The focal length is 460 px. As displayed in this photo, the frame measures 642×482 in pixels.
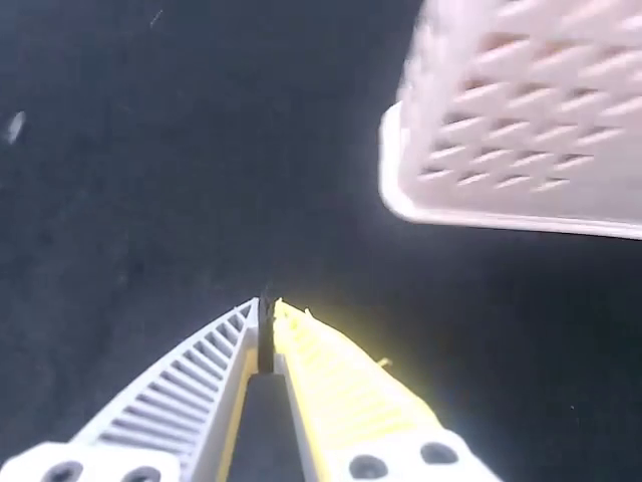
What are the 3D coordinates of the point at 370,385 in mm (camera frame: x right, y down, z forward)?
(12, 29, 90)

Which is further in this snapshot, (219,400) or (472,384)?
(472,384)

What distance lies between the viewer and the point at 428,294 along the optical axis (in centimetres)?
20.1

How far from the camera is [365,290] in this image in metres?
0.201

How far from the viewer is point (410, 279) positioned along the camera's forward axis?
8.02 inches

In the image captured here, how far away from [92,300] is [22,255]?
41 mm

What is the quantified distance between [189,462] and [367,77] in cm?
23.1

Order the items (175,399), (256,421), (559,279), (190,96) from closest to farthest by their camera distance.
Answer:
(175,399)
(256,421)
(559,279)
(190,96)

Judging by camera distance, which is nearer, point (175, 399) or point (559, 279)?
point (175, 399)

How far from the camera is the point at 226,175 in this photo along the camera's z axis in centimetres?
22.7

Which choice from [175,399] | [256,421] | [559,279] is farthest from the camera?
[559,279]

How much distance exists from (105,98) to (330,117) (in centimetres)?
12.2

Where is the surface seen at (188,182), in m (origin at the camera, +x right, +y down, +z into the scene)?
(-0.060, -0.026, 0.224)

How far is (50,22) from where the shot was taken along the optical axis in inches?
11.02

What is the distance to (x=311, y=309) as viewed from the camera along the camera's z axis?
196 millimetres

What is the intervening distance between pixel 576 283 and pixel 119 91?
24.9 centimetres

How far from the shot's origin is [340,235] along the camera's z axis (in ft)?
0.699

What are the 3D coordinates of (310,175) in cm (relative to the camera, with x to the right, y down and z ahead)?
(0.0, -3.0, 22.8)

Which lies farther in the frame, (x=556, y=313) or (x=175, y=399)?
(x=556, y=313)

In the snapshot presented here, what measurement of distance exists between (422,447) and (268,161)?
0.584ft

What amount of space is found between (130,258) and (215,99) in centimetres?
10.0

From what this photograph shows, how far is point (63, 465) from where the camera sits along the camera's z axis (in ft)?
0.221

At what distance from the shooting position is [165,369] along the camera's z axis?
0.093 m
